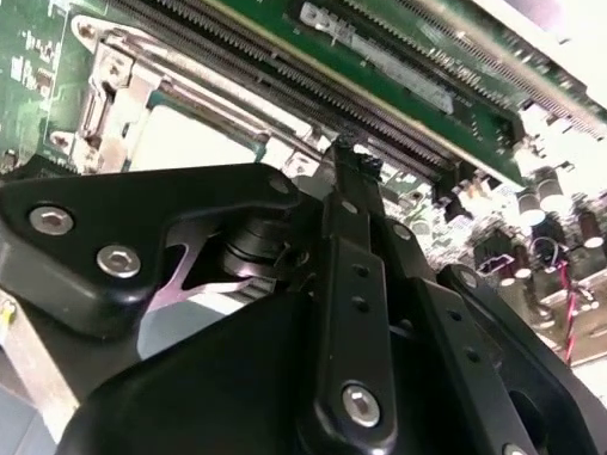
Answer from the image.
Operator: What distance is there between pixel (264, 86) and the cover at (109, 87)? Roughly is fine.
Robot: ~5 cm
Operator: Which one is farther, camera-wise: the cover at (109, 87) or pixel (90, 245)?
Robot: the cover at (109, 87)
Operator: Going by depth from the camera, is pixel (264, 86) the nearer one relative to pixel (111, 159)? Reply YES or NO.
Robot: YES
Operator: Pixel (256, 146): less than 10 cm from camera? Reply YES or NO.
Robot: NO
Operator: From the camera's viewpoint, is pixel (398, 186) closer in than pixel (46, 321)? Reply YES or NO.
Robot: NO
Operator: distance camera pixel (40, 186)
Roughly is fine.
Robot: ~8 cm
Operator: Please estimate how far pixel (90, 245) lies from pixel (256, 146). Roughly is fine.
Robot: ~10 cm
